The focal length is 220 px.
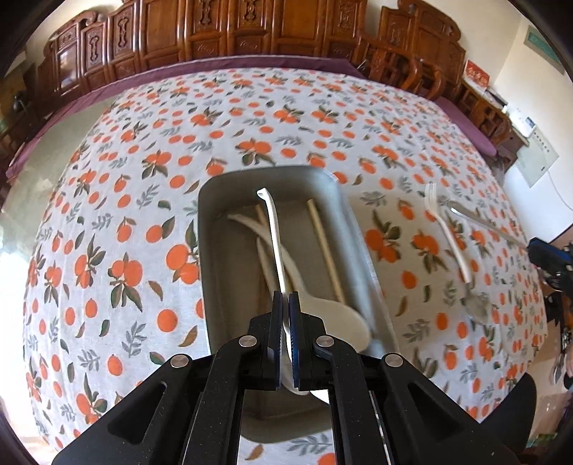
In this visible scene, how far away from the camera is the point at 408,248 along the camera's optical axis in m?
0.233

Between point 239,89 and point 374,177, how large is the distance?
32.8cm

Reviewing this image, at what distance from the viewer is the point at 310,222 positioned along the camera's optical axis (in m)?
0.230

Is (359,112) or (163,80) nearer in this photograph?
(359,112)

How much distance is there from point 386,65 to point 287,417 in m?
1.109

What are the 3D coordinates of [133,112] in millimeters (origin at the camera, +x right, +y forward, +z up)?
(-322, 319, 276)

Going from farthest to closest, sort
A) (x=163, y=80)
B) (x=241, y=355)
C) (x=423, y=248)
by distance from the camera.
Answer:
(x=163, y=80), (x=423, y=248), (x=241, y=355)

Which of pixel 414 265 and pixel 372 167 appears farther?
pixel 372 167

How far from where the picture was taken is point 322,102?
36.6cm

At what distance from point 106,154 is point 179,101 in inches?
7.00

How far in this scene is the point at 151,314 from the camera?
0.171 m

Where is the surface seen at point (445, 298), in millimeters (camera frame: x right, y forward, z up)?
(191, 208, -67)

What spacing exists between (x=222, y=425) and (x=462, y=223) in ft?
1.260

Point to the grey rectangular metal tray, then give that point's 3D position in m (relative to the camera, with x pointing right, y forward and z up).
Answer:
[221, 250], at (-0.062, 0.206, -0.007)

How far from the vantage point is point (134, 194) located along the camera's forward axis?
227 mm

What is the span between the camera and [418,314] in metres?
0.198

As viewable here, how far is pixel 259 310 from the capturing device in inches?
7.35

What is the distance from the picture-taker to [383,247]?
0.754ft

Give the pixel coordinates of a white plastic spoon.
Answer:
(272, 229)
